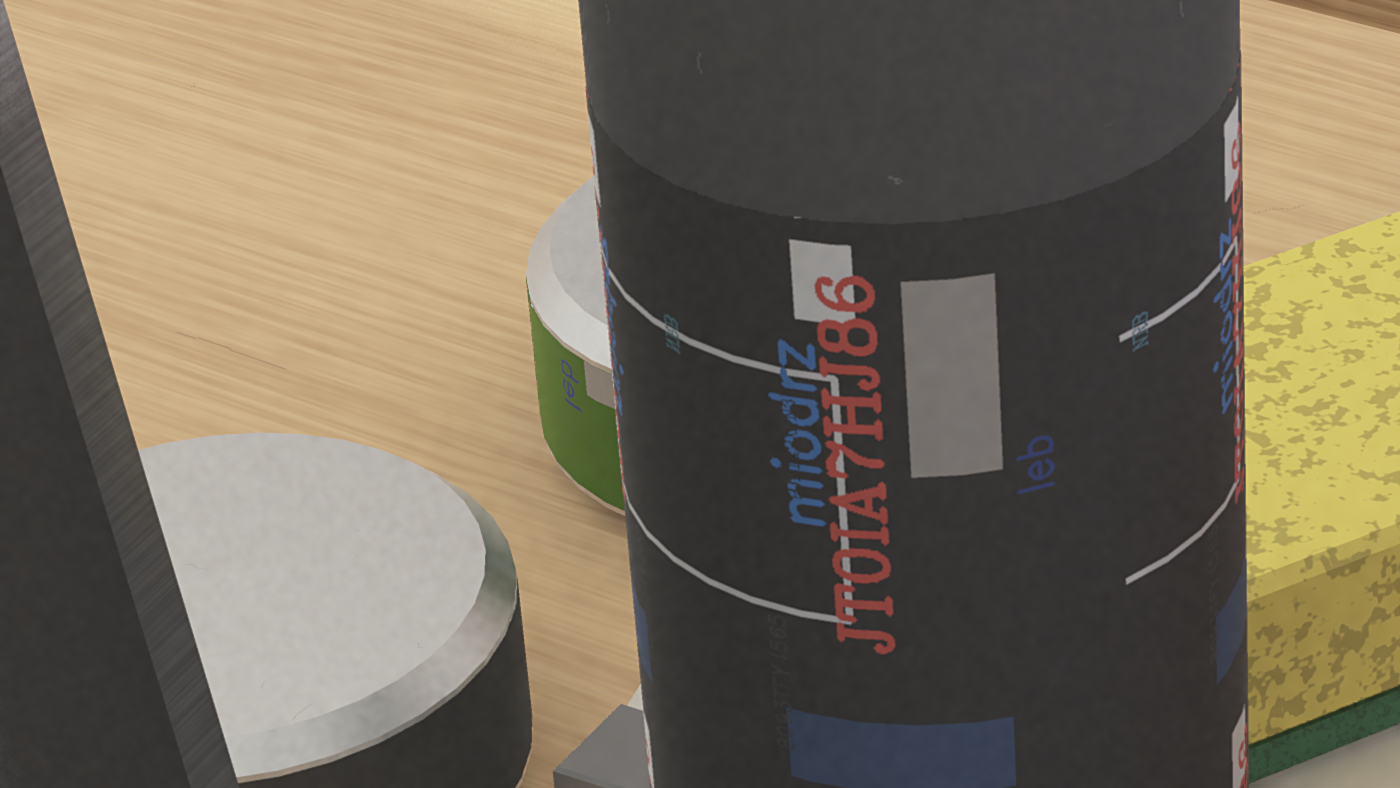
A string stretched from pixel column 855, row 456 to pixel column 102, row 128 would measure thirty-six centimetres.
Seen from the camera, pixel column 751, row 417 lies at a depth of fifty-five centimetres.
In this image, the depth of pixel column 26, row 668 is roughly fifty-seven centimetres.
